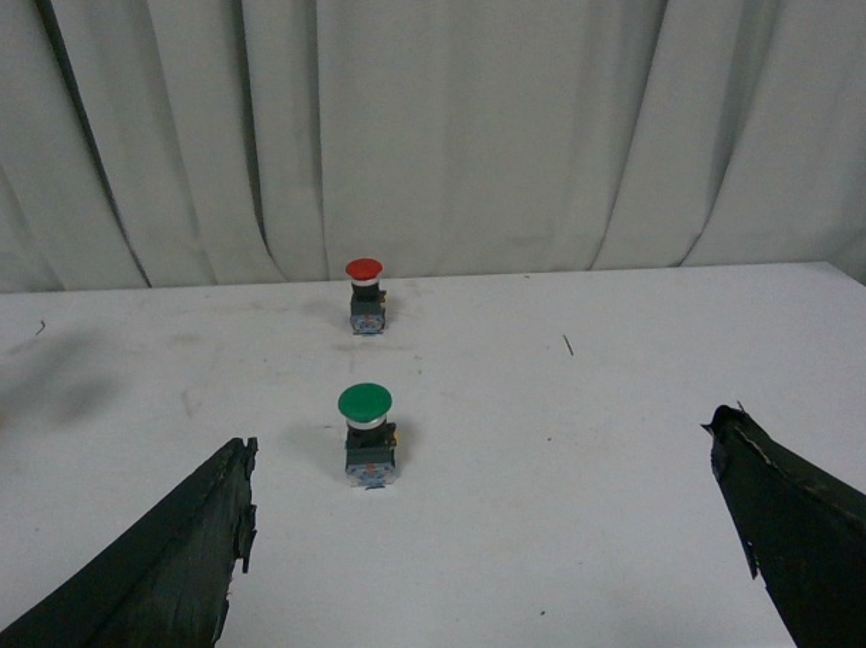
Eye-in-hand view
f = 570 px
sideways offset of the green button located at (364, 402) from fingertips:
4.5 cm to the left
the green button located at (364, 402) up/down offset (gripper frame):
18.5 cm down
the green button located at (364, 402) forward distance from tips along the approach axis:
23.9 cm
